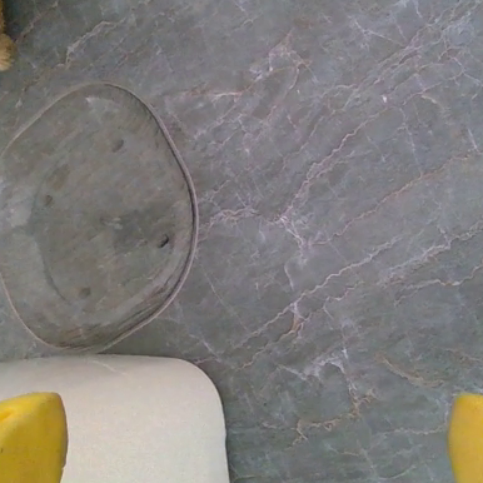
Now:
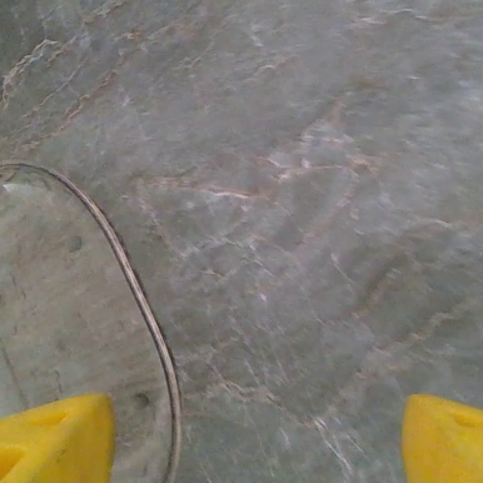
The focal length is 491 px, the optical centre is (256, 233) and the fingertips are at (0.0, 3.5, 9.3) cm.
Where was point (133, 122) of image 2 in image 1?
[163, 62]
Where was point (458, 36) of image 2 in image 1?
out of view
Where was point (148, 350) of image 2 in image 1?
[168, 204]
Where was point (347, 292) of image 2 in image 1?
[296, 134]
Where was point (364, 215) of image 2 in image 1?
[304, 90]
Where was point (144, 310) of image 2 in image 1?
[167, 177]
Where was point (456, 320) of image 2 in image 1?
[354, 136]
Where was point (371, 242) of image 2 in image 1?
[308, 104]
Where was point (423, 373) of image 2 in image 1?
[341, 171]
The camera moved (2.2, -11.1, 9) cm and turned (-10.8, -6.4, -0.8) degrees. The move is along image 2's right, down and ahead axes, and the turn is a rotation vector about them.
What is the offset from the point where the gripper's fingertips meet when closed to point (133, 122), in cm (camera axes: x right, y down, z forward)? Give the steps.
Same point in image 1: (163, 62)
Lens distortion: small
Corrected for the turn = (163, 62) rotated by (10.8, 6.4, 0.8) degrees = (217, -48)
Parallax in y = -48 - 122 = -170 px
Pixels from centre = -48 - 233 = -281 px
Depth = (focal length × move down - pixels from centre × move ahead) / parallax = (491 × (-11.1) - (-281) × 9) / (-170) = (-5450.1 - (-2529)) / (-170) = -2921.1 / (-170) = 17.2 cm
Right of the camera = (x - centre x) × depth / focal length = (133 - 256) × 17.2 / 491 = -4.3 cm
Down from the camera = (y - centre y) × depth / focal length = (122 - 233) × 17.2 / 491 = -3.9 cm
From the fingertips = (right, down, depth) - fingertips = (-4.3, -3.9, 17.2) - (0.0, 3.5, 9.3) = (-4.3, -7.4, 7.9) cm
Between the fingers? no
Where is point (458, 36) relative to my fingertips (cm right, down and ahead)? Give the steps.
Same point in image 1: out of view, so can't triangulate
Depth ≈ 11.8 cm
Right of the camera = (x - centre x) × depth / focal length = (458 - 256) × 11.8 / 491 = 4.9 cm
Down from the camera = (y - centre y) × depth / focal length = (36 - 233) × 11.8 / 491 = -4.7 cm
From the fingertips = (right, down, depth) - fingertips = (4.9, -4.7, 11.8) - (0.0, 3.5, 9.3) = (4.9, -8.2, 2.5) cm
Between the fingers? no
